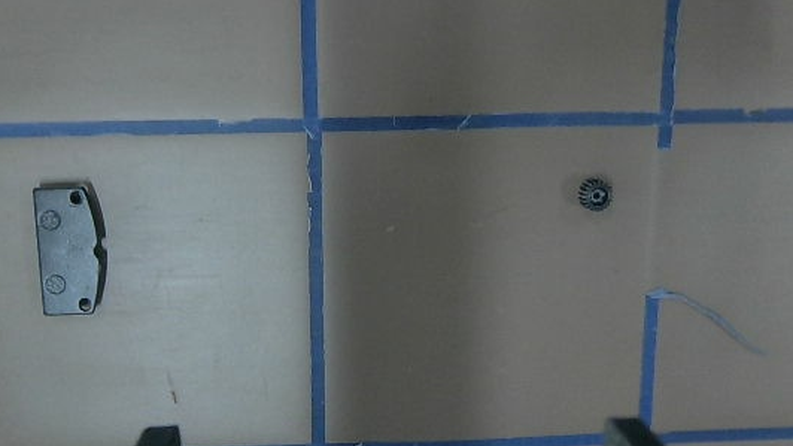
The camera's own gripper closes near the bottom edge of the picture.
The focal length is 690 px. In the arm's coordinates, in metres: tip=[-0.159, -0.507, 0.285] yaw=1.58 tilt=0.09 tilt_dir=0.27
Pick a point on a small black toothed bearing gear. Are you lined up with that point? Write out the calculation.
Small black toothed bearing gear: pixel (595, 194)
Going straight down, the gripper lands at: (341, 188)
Error right in the picture ~ 0.167 m
Error up in the picture ~ -0.007 m
Picture right, in the arm's axes = (cos(yaw), sin(yaw)) = (cos(1.58), sin(1.58)) = (-0.009, 1.000)
Picture up, in the arm's axes = (-sin(yaw), cos(yaw)) = (-1.000, -0.009)
Move = error right * picture right + error up * picture up = 0.167 * (-0.009, 1.000) + (-0.007) * (-1.000, -0.009) = (0.005, 0.167) m
Target = tip + move = (-0.159, -0.507) + (0.005, 0.167) = (-0.154, -0.340) m
Distance to move = sqrt(0.005**2 + 0.167**2) = 0.167 m
Lined up (within 0.02 m)? 0.167 >= 0.02, so no
